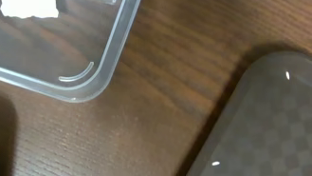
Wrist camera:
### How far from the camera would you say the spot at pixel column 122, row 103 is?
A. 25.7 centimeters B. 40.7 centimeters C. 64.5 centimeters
A. 25.7 centimeters

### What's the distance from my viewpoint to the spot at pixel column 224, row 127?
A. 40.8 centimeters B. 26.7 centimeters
B. 26.7 centimeters

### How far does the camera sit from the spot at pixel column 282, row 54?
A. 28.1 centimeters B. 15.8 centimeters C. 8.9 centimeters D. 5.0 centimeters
A. 28.1 centimeters

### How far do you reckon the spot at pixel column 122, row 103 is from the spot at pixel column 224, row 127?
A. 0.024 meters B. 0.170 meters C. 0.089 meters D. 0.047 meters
C. 0.089 meters

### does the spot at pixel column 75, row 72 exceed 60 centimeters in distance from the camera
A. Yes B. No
B. No

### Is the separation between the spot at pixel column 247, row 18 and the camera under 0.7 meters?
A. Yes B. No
A. Yes

